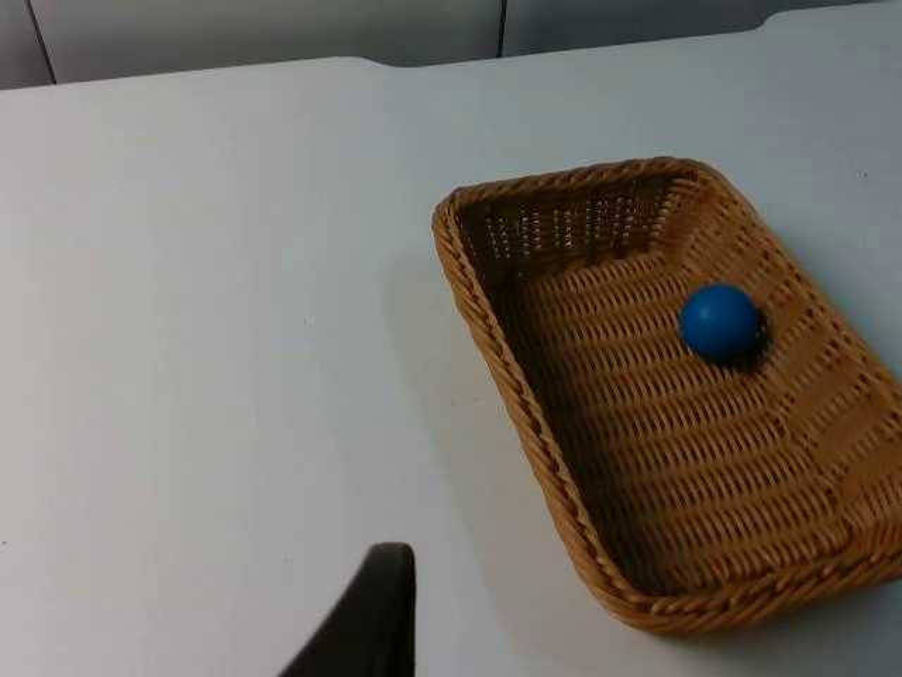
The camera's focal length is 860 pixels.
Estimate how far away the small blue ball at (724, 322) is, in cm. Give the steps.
True span ≈ 4.4 cm
Opposite edges: (680, 322), (758, 322)
Apparent span = 758 - 680 = 78 px
Distance = focal length * true span / apparent span = 860 * 4.4 / 78 = 48.5 cm
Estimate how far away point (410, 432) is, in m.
0.492
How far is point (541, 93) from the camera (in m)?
0.739
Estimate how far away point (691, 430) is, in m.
0.491
